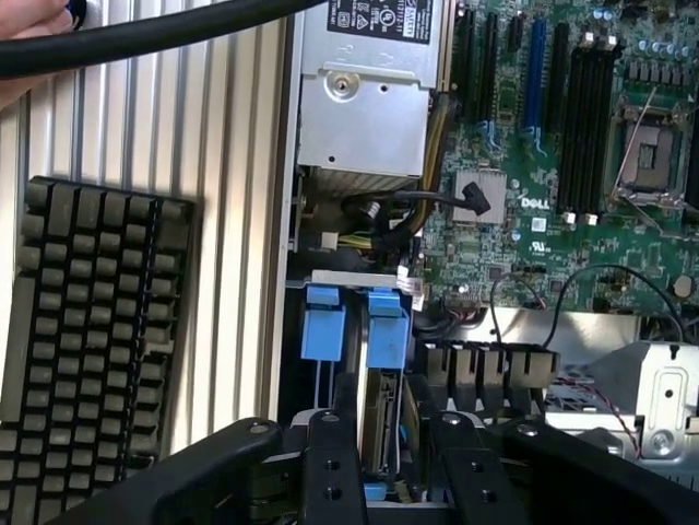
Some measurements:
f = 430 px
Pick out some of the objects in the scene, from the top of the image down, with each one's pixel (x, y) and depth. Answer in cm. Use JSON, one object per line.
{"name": "silver power supply", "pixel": [370, 68], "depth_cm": 20.6}
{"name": "green motherboard", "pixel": [576, 120], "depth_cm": 37.3}
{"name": "black keyboard", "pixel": [101, 276], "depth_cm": 33.3}

